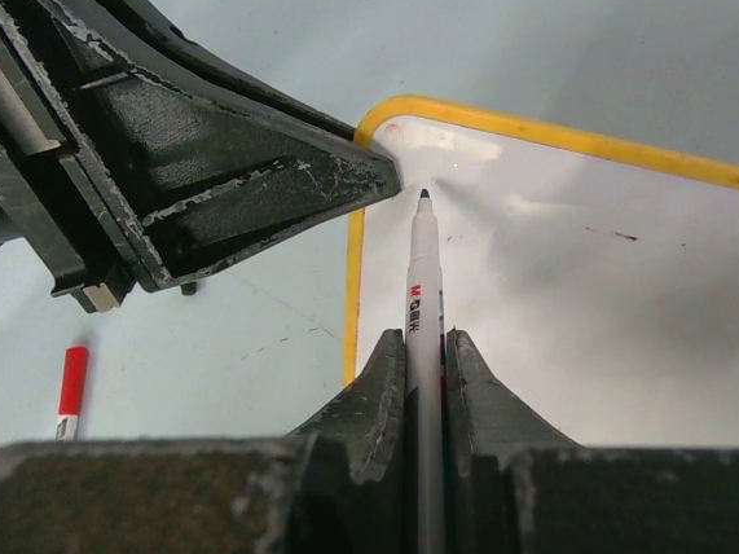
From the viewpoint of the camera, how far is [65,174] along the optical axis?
0.547 ft

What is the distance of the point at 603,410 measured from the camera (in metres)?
0.202

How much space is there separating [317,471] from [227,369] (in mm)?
333

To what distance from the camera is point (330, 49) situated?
0.409 m

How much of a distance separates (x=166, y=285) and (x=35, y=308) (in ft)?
0.874

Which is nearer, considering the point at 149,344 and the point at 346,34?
the point at 149,344

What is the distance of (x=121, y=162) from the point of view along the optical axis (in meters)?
0.165

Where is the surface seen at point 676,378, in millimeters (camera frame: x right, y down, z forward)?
(108, 36, 184)

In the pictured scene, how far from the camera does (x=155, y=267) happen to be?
177mm

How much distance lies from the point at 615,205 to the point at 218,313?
267 mm

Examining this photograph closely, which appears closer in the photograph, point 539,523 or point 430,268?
point 539,523

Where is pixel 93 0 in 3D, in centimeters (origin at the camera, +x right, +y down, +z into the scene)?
(-7.2, -7.3, 15.5)

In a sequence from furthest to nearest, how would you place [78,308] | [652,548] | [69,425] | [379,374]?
[78,308]
[69,425]
[379,374]
[652,548]

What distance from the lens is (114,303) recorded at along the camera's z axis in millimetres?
169

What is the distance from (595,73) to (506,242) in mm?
238

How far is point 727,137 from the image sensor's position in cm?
32.7

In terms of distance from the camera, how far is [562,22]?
0.377m

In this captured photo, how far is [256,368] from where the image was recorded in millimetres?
349

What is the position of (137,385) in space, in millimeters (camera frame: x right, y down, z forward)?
(-143, 67, 363)

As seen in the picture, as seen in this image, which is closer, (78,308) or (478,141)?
(478,141)

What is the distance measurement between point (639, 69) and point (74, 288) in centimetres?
35.4

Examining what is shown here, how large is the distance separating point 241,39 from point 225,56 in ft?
0.058

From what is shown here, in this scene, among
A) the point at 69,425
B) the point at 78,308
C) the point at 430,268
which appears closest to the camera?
the point at 430,268
